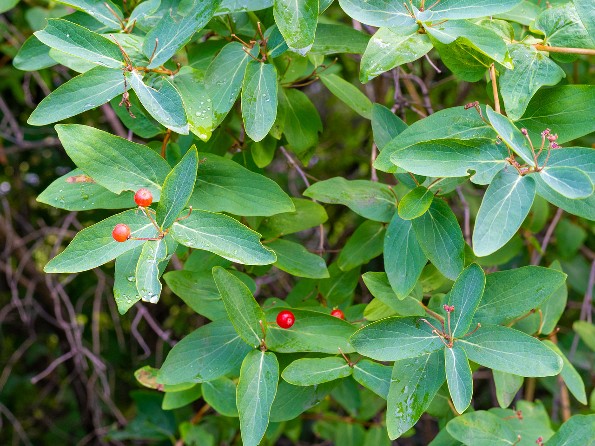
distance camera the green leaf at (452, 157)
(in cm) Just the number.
24.9
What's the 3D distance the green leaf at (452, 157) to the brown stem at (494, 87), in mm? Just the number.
59
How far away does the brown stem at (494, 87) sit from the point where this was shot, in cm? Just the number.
28.1
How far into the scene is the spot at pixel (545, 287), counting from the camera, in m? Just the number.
0.273
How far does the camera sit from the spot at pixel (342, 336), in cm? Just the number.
28.7
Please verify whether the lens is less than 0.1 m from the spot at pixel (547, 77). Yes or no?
No.
